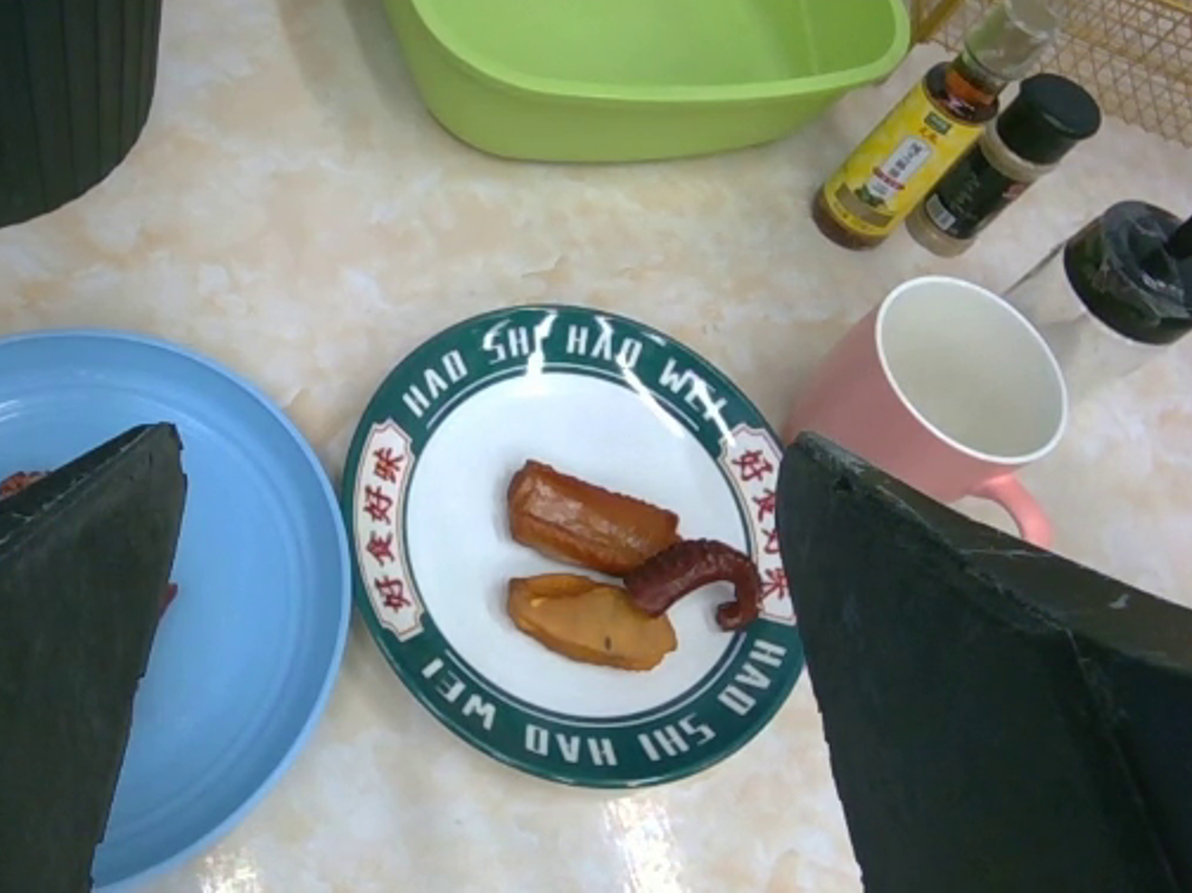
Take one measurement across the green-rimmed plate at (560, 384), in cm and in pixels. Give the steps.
Real size ≈ 19.6 cm
Edge pixels: (542, 307), (596, 785)
Apparent size = sqrt((596 - 542)^2 + (785 - 307)^2) = 481 px
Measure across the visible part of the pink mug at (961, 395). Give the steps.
Real size ≈ 8.9 cm
Edge pixels: (838, 343), (1060, 438)
Apparent size = sqrt((1060 - 838)^2 + (438 - 343)^2) = 241 px
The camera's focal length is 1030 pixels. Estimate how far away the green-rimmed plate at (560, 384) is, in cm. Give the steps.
Distance = focal length * real size / apparent size = 1030 * 19.6 / 481 = 42.0 cm
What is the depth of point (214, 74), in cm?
51.3
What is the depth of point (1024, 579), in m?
0.090
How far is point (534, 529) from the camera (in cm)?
40.7
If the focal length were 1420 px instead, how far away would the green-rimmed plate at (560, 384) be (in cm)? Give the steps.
Distance = focal length * real size / apparent size = 1420 * 19.6 / 481 = 57.9 cm
